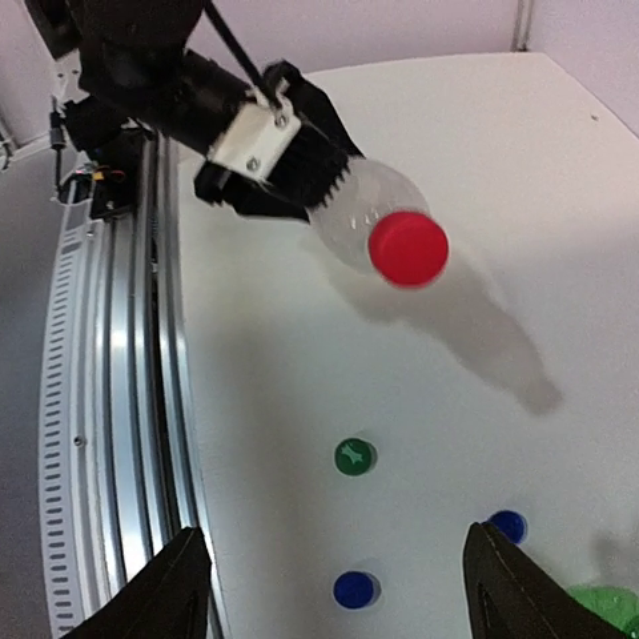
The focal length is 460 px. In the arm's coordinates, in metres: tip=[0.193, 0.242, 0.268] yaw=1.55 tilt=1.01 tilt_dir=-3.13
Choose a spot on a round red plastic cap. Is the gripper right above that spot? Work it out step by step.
Round red plastic cap: pixel (406, 245)
Going straight down, the gripper lands at: (359, 572)
Error right in the image ~ 0.027 m
Error up in the image ~ 0.106 m
Image right, in the arm's axes = (cos(yaw), sin(yaw)) = (cos(1.55), sin(1.55)) = (0.021, 1.000)
Image up, in the arm's axes = (-sin(yaw), cos(yaw)) = (-1.000, 0.021)
Move = error right * image right + error up * image up = 0.027 * (0.021, 1.000) + 0.106 * (-1.000, 0.021) = (-0.105, 0.029) m
New position = tip + move = (0.193, 0.242) + (-0.105, 0.029) = (0.088, 0.271) m
Length of the move = sqrt((-0.105)**2 + 0.029**2) = 0.109 m
Lined up (within 0.02 m)? 0.109 >= 0.02, so no
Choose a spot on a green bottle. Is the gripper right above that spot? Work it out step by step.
Green bottle: pixel (617, 606)
Going straight down, the gripper lands at: (359, 572)
Error right in the image ~ 0.145 m
Error up in the image ~ -0.045 m
Image right, in the arm's axes = (cos(yaw), sin(yaw)) = (cos(1.55), sin(1.55)) = (0.021, 1.000)
Image up, in the arm's axes = (-sin(yaw), cos(yaw)) = (-1.000, 0.021)
Move = error right * image right + error up * image up = 0.145 * (0.021, 1.000) + (-0.045) * (-1.000, 0.021) = (0.048, 0.144) m
New position = tip + move = (0.193, 0.242) + (0.048, 0.144) = (0.241, 0.386) m
Length of the move = sqrt(0.048**2 + 0.144**2) = 0.152 m
Lined up (within 0.02 m)? 0.152 >= 0.02, so no
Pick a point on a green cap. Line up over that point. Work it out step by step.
Green cap: pixel (353, 453)
Going straight down, the gripper lands at: (359, 572)
Error right in the image ~ -0.001 m
Error up in the image ~ 0.094 m
Image right, in the arm's axes = (cos(yaw), sin(yaw)) = (cos(1.55), sin(1.55)) = (0.021, 1.000)
Image up, in the arm's axes = (-sin(yaw), cos(yaw)) = (-1.000, 0.021)
Move = error right * image right + error up * image up = -0.001 * (0.021, 1.000) + 0.094 * (-1.000, 0.021) = (-0.094, 0.001) m
New position = tip + move = (0.193, 0.242) + (-0.094, 0.001) = (0.099, 0.243) m
Length of the move = sqrt((-0.094)**2 + 0.001**2) = 0.094 m
Lined up to begin with (within 0.02 m)? 0.094 >= 0.02, so no
